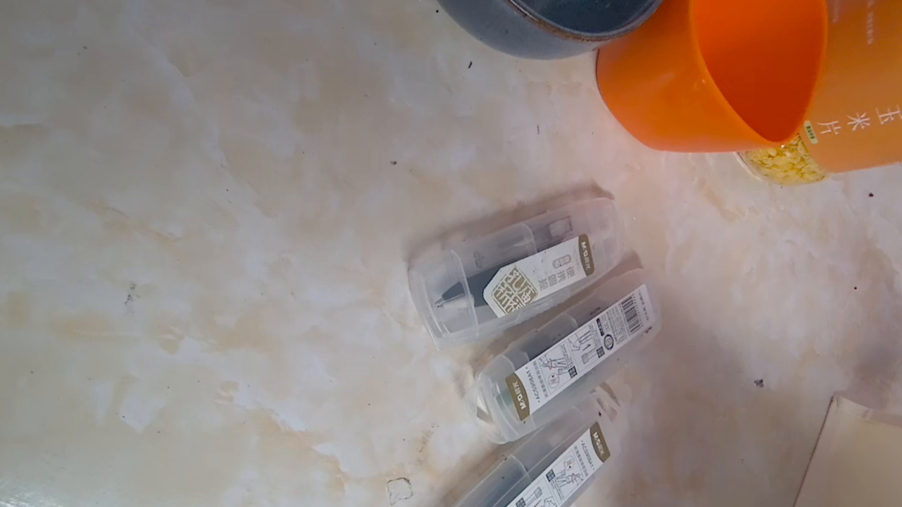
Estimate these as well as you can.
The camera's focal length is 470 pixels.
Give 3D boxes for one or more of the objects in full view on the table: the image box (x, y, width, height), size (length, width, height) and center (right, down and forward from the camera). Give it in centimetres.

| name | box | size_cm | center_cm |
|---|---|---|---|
| clear plastic case | [409, 198, 215, 150] | [12.9, 4.4, 1.9] | [4.1, 0.8, 25.3] |
| clear plastic case | [467, 269, 192, 174] | [12.5, 4.2, 2.0] | [6.5, 5.3, 26.2] |

